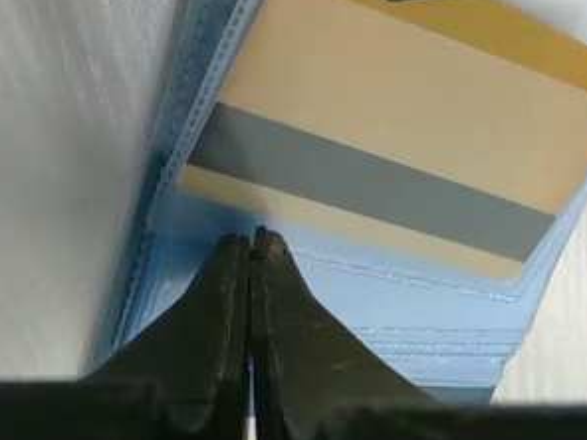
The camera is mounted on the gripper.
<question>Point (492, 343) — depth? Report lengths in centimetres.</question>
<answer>Maybe 19.3 centimetres.</answer>
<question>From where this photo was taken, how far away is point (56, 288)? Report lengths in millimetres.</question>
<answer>145 millimetres or so.</answer>
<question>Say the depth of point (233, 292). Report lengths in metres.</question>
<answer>About 0.110 metres.</answer>
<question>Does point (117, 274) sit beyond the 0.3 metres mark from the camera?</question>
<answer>no</answer>
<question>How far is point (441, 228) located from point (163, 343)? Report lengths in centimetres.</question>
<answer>Roughly 8.8 centimetres in a straight line.</answer>
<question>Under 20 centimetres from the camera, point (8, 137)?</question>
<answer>yes</answer>
